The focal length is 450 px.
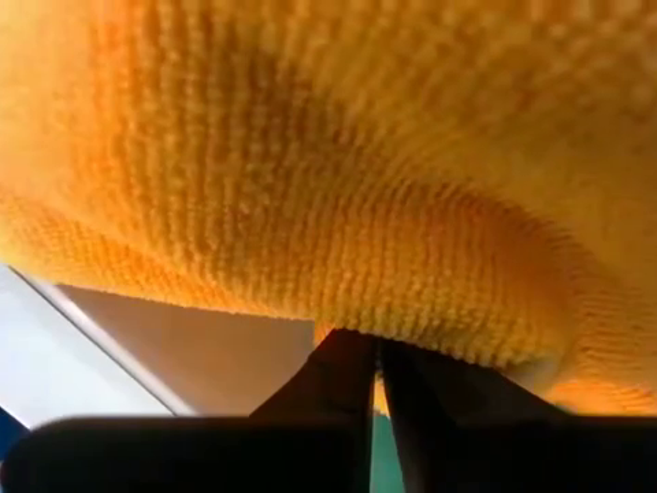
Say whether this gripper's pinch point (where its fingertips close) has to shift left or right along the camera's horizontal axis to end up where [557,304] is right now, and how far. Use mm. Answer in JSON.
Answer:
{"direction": "right", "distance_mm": 26}

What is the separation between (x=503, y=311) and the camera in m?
0.069

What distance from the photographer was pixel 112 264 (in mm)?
87

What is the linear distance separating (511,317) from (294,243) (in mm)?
36

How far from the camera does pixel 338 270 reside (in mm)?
72

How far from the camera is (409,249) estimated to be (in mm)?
69

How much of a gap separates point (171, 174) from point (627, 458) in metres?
0.063

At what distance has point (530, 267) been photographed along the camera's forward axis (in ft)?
0.234

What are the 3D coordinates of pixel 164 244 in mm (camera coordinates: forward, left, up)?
(72, 27, 0)

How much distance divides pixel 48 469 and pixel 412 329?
2.05 inches

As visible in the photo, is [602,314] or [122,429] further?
[602,314]

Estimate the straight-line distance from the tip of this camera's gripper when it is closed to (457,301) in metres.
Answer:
0.042

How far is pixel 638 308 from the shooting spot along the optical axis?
73mm

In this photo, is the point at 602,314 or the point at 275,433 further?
the point at 602,314

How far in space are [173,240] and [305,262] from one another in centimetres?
2.2

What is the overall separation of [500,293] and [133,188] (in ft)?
0.195

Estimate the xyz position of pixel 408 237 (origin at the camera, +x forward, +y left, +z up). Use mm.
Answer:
(69, -12, 1)

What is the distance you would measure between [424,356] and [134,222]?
2.08 inches

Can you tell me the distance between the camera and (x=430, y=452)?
66mm

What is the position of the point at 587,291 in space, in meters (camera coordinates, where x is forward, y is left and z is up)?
(0.074, -0.044, -0.008)

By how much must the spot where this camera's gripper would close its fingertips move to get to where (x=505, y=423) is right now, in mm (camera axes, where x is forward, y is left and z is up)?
(-58, -9, -2)

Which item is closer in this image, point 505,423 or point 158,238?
point 505,423

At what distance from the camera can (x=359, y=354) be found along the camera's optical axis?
75mm

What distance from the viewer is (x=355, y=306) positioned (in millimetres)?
73
